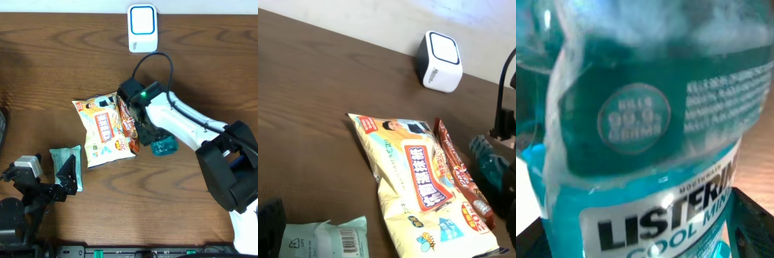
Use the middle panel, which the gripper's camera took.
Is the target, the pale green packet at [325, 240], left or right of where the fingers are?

left

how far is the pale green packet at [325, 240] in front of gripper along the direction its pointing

Approx. 6.2 cm.

